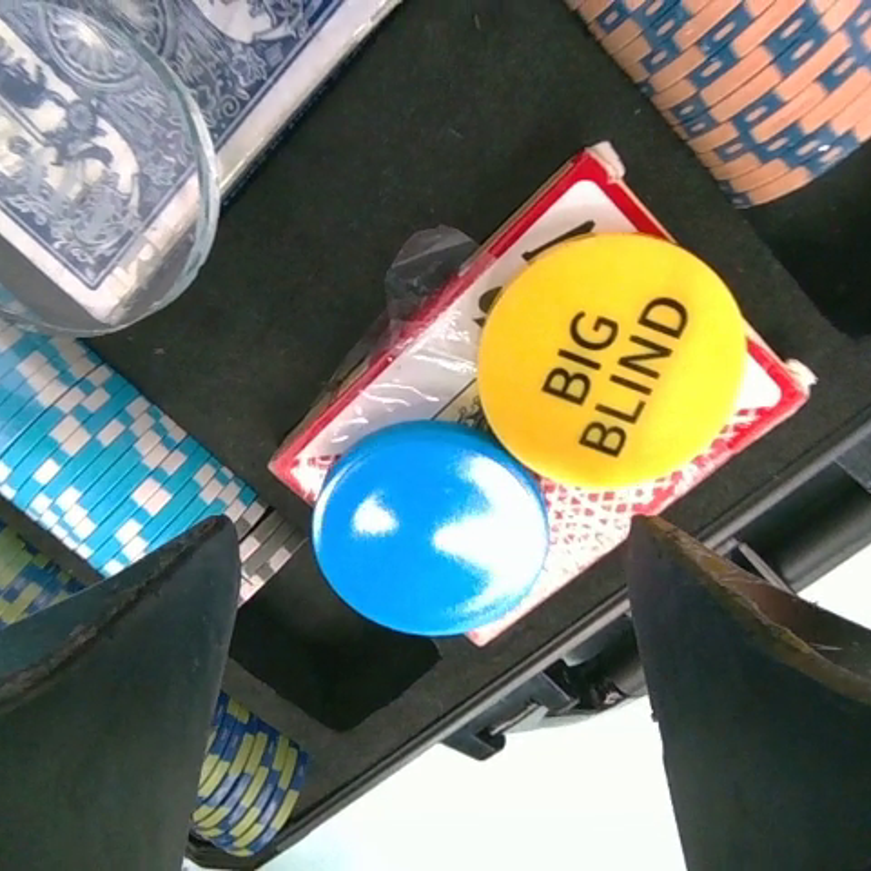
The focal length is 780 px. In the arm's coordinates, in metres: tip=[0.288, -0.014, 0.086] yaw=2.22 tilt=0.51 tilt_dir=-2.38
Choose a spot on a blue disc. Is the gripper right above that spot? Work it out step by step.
Blue disc: pixel (432, 508)
Where the gripper would land: (435, 507)
Offset right in the image: about -0.001 m
Offset up in the image: about 0.001 m
Image right, in the arm's axes = (cos(yaw), sin(yaw)) = (cos(2.22), sin(2.22)) = (-0.605, 0.797)
Image up, in the arm's axes = (-sin(yaw), cos(yaw)) = (-0.797, -0.605)
Move = offset right * image right + offset up * image up = -0.001 * (-0.605, 0.797) + 0.001 * (-0.797, -0.605) = (0.000, -0.001) m
Goal = tip + move = (0.288, -0.014) + (0.000, -0.001) = (0.288, -0.015) m
Length of the move = sqrt(0.000^2 + (-0.001)^2) = 0.001 m
Lined up (within 0.02 m)? 0.001 < 0.02, so yes
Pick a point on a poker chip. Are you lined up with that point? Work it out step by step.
Poker chip: pixel (779, 80)
Where the gripper would land: (435, 507)
Offset right in the image: about 0.056 m
Offset up in the image: about 0.079 m
Image right, in the arm's axes = (cos(yaw), sin(yaw)) = (cos(2.22), sin(2.22)) = (-0.605, 0.797)
Image up, in the arm's axes = (-sin(yaw), cos(yaw)) = (-0.797, -0.605)
Move = offset right * image right + offset up * image up = 0.056 * (-0.605, 0.797) + 0.079 * (-0.797, -0.605) = (-0.097, -0.003) m
Goal = tip + move = (0.288, -0.014) + (-0.097, -0.003) = (0.191, -0.017) m
Length of the move = sqrt((-0.097)^2 + (-0.003)^2) = 0.097 m
Lined up (within 0.02 m)? 0.097 >= 0.02, so no
